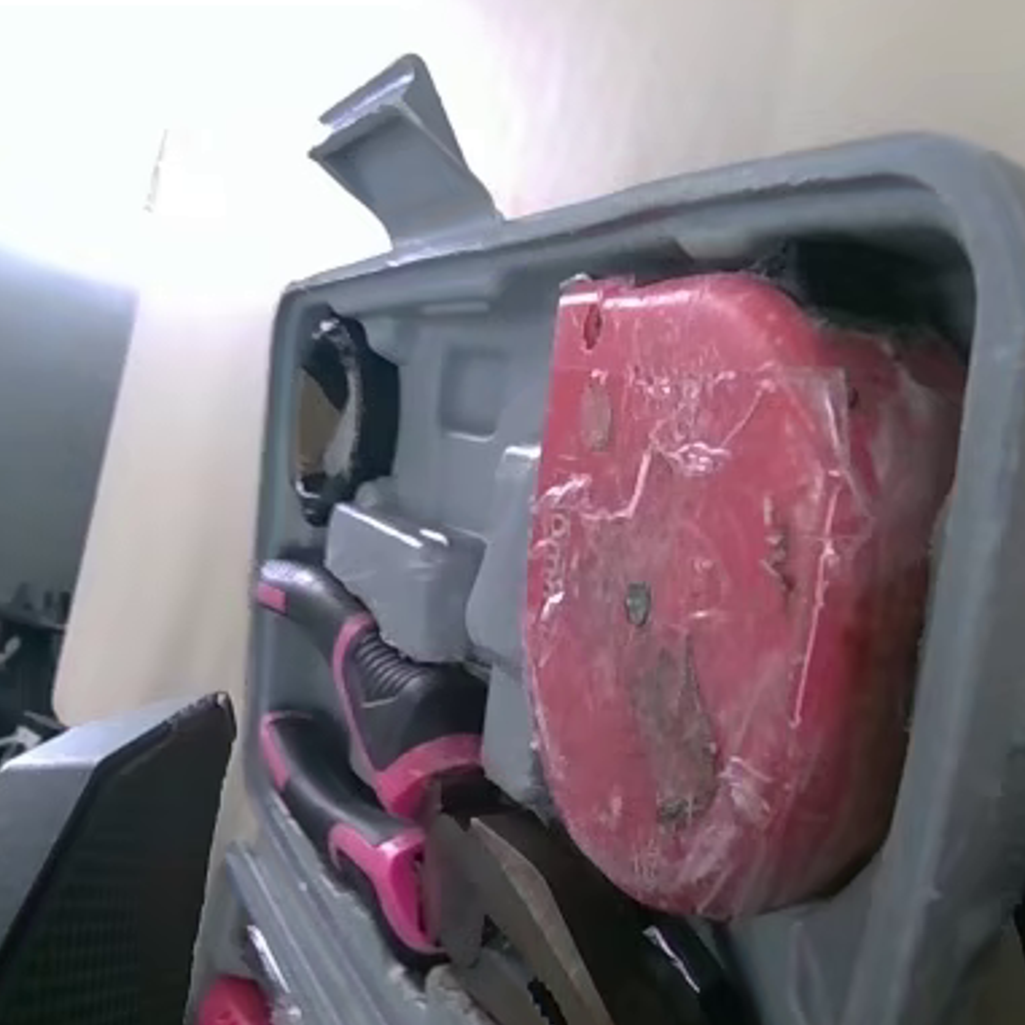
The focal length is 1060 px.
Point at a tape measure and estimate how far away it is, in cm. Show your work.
Pixel: (714, 585)
Edge pixels: (687, 912), (770, 282)
Size in pixels = √((770 − 687)² + (912 − 282)²) = 635 px
Real size ≈ 5.4 cm
Distance = focal length × real size ÷ size in pixels = 1060 × 5.4 ÷ 635 = 9.0 cm
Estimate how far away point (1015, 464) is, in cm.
6.8
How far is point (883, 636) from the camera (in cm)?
7.7
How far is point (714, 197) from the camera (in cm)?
9.5
